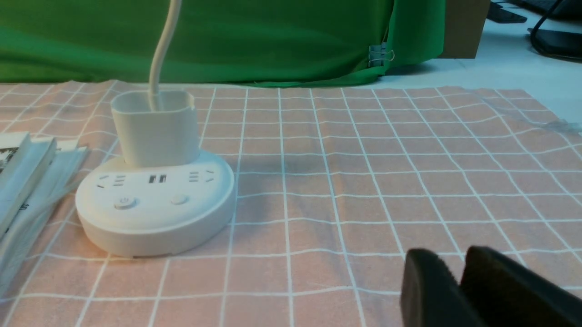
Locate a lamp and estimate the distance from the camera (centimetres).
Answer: (155, 199), 33.9cm
